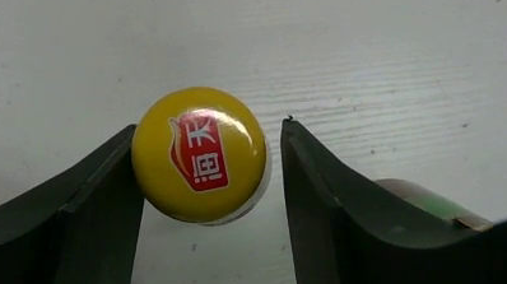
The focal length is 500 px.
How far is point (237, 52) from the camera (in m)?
0.320
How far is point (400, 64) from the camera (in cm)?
31.9
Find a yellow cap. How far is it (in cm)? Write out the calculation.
Position in the image: (198, 143)
Edges: (131, 156), (266, 156)
Size in the image = 266 - 131 = 135 px
Actual size ≈ 3.3 cm
Depth = focal length × actual size / size in the image = 500 × 3.3 / 135 = 12.2 cm
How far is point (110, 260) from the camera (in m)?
0.104
